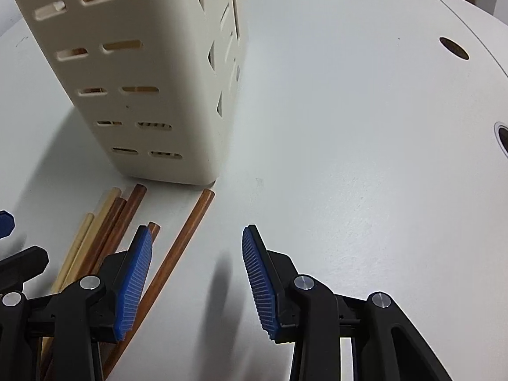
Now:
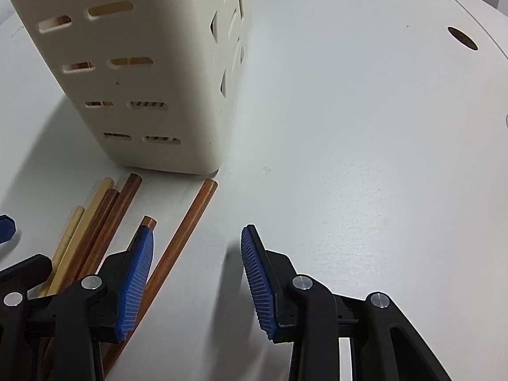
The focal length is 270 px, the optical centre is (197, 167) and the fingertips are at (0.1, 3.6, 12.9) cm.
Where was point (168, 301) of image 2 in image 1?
[168, 303]
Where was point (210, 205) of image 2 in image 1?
[208, 213]
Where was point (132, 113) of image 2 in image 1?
[139, 131]
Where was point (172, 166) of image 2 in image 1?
[174, 177]
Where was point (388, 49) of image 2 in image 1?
[381, 61]
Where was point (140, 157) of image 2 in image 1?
[145, 170]
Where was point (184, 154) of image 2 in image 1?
[185, 167]
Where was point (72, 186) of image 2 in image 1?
[81, 195]
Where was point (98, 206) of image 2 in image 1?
[107, 213]
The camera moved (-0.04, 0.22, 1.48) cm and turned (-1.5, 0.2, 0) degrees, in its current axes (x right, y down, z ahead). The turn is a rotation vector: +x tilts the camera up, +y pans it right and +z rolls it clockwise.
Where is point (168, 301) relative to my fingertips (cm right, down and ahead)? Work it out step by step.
Same point in image 1: (168, 303)
Lens distortion: too large to triangulate
Estimated depth ≈ 12.3 cm
Right of the camera ≈ -1.4 cm
Down from the camera ≈ 6.7 cm
Offset = (right, down, depth) - fingertips = (-1.4, 6.7, 12.3) - (0.1, 3.6, 12.9) = (-1.5, 3.1, -0.6) cm
Is that point where the fingertips would close? no
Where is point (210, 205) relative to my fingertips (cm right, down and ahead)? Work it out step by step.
Same point in image 1: (208, 213)
Lens distortion: small
Corrected for the turn = (208, 213) rotated by (1.5, -0.2, 0) degrees = (207, 206)
Shift in x = 207 - 210 = -3 px, too small to triangulate
Estimated depth ≈ 14.8 cm
Right of the camera = (x - centre x) · depth / focal length = (210 - 197) · 14.8 / 270 = 0.7 cm
Down from the camera = (y - centre y) · depth / focal length = (205 - 167) · 14.8 / 270 = 2.1 cm
Offset = (right, down, depth) - fingertips = (0.7, 2.1, 14.8) - (0.1, 3.6, 12.9) = (0.6, -1.5, 1.9) cm
Is that point where the fingertips would close? no
